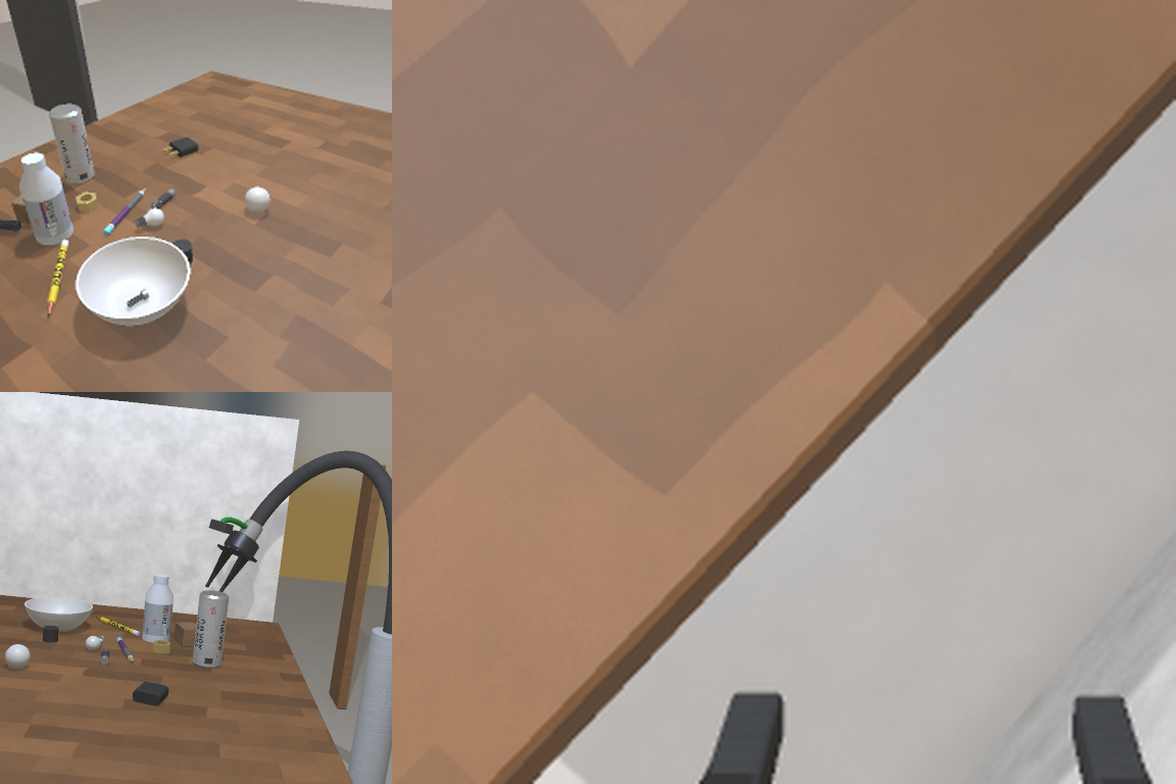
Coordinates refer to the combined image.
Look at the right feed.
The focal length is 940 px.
The camera depth at the spot at pixel column 974, row 194 is 0.22 m.
The range from the camera to the spot at pixel column 763, row 613 is 0.81 m.
When the spot at pixel column 1112, row 488 and the spot at pixel column 628, row 474 are compared by camera distance, the farther is the spot at pixel column 1112, row 488.
The range from the camera to the spot at pixel column 960, row 620 is 0.79 m.
The spot at pixel column 853, row 781 lies at roughly 0.76 m from the camera.
